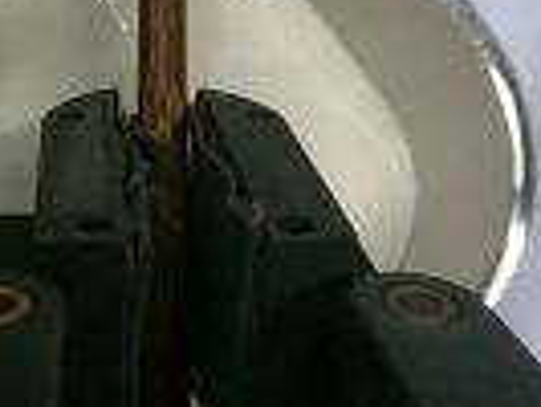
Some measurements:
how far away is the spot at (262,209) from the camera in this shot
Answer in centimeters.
Roughly 8.0 centimeters from the viewpoint.

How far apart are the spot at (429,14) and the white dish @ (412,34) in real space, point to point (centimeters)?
I get 0.4 centimeters.

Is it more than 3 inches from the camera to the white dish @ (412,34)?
yes

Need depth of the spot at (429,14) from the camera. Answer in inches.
Somewhere near 4.4 inches.

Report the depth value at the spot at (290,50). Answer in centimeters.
The spot at (290,50) sits about 12.4 centimeters away.

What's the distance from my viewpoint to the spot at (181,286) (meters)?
The camera is 0.092 meters from the spot at (181,286).

